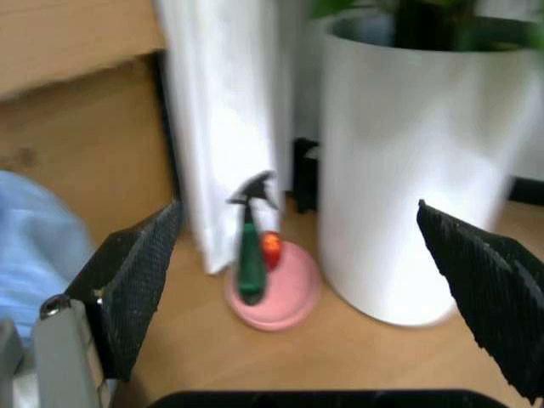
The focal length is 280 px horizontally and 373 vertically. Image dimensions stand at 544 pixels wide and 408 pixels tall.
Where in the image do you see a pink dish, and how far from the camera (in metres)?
(274, 293), 0.666 metres

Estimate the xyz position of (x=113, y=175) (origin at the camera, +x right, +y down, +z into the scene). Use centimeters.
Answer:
(-34.5, -5.2, 60.9)

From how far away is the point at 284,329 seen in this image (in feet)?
2.003

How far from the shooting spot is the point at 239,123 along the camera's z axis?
609 mm

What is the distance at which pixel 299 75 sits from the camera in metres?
0.958

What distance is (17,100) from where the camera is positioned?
17.00 inches

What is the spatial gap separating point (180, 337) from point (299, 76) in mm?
725

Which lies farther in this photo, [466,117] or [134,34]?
[134,34]

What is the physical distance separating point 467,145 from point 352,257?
261 millimetres

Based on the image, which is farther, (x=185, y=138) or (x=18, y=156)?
(x=185, y=138)

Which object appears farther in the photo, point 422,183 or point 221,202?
point 221,202

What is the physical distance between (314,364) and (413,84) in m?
0.419

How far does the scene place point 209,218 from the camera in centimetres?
65.9

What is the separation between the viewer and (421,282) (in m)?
0.540

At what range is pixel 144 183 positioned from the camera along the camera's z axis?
26.99 inches

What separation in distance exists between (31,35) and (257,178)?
1.301 ft

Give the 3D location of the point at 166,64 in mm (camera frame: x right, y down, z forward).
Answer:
(-230, -240, 614)

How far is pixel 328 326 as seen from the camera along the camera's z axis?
23.94 inches

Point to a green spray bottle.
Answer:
(252, 256)
